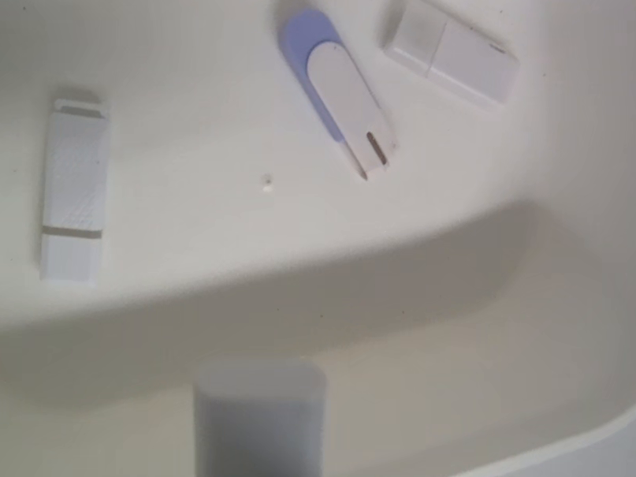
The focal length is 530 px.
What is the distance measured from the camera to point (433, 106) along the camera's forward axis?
199 mm

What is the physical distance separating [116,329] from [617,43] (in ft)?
0.632

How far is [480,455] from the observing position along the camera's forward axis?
0.162 meters

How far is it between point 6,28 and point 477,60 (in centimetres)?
15.9

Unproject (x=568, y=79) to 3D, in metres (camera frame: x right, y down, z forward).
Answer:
(0.092, -0.055, 0.206)

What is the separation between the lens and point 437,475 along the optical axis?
6.14 inches

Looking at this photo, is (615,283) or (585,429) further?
(615,283)

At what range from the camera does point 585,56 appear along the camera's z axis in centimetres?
19.8

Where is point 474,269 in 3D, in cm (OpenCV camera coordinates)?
(6.1, 1.1, 21.9)

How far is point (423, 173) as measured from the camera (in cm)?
20.4

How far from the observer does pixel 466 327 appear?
0.221m

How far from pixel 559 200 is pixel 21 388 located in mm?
212

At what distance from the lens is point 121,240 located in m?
0.174

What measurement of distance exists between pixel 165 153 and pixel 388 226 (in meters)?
0.086

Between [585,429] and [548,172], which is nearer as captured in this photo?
[585,429]

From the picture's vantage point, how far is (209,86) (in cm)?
17.4

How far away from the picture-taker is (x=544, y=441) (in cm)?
16.5

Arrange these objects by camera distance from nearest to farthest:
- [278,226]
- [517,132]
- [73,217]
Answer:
1. [73,217]
2. [278,226]
3. [517,132]

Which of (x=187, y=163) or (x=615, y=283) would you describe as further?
(x=615, y=283)

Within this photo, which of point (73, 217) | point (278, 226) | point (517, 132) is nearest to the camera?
point (73, 217)

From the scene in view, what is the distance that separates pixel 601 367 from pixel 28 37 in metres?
0.206

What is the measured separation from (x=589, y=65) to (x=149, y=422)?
198mm

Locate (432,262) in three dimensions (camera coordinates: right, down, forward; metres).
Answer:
(0.043, 0.009, 0.212)
